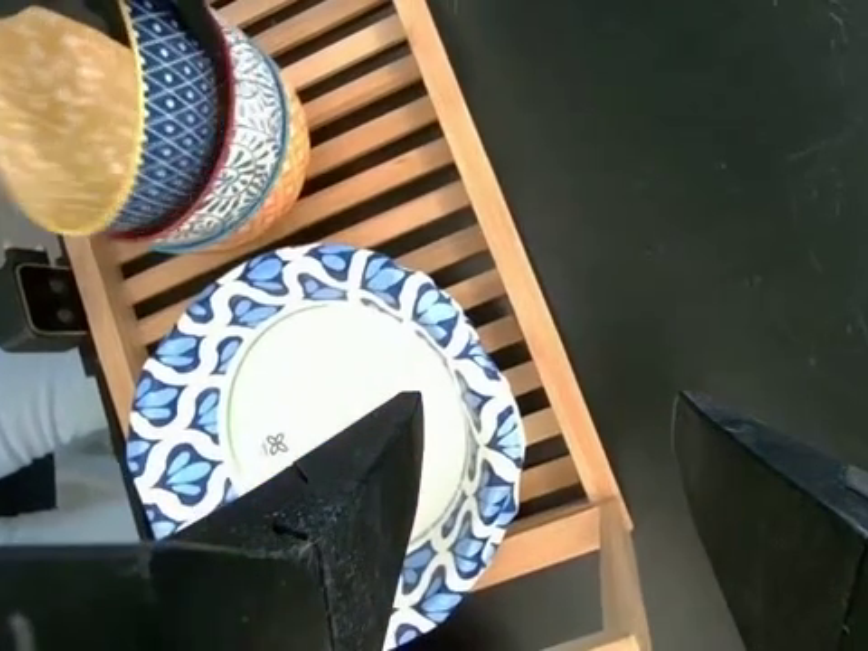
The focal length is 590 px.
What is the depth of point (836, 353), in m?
0.296
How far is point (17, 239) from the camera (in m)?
0.383
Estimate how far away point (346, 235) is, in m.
0.336
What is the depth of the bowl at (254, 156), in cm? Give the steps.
True size ~ 9.4 cm
Opposite edges: (202, 246), (267, 56)
Size in the image = sqrt((267 - 202)**2 + (246 - 56)**2) = 201 px
Depth = focal length * true size / size in the image = 590 * 9.4 / 201 = 27.6 cm
